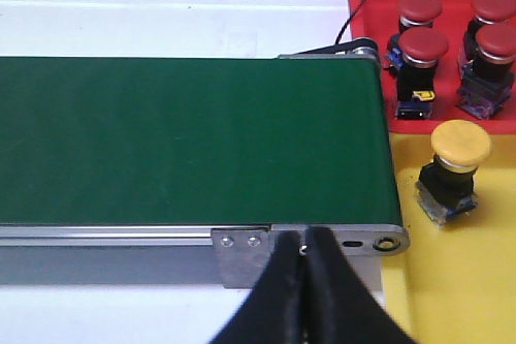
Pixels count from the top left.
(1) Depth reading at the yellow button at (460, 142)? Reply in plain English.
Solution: It's 323 millimeters away.
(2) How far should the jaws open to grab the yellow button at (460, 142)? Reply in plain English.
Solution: About 36 millimeters, judging by the image.
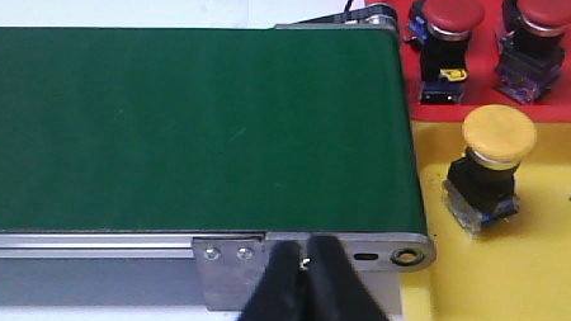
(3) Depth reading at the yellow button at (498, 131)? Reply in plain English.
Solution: It's 324 millimeters away.
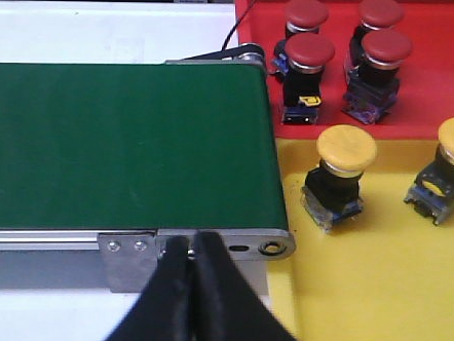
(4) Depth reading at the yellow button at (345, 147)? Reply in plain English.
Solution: It's 323 millimeters away.
